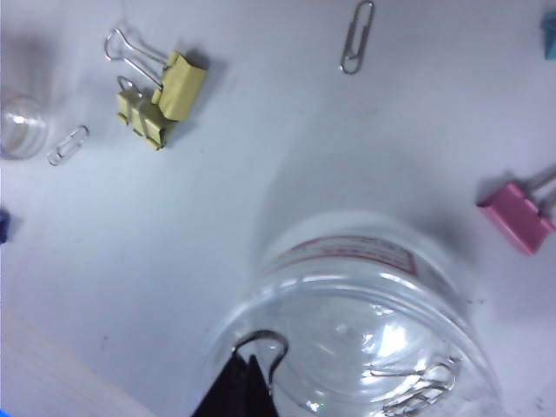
As far as I can tell, pixel x=146, y=29 is 0.181 m from the camera.
Of pixel x=517, y=168 and pixel x=30, y=143, the one nearer the lens is pixel x=517, y=168.
The depth of pixel x=70, y=69 is 0.193 m.
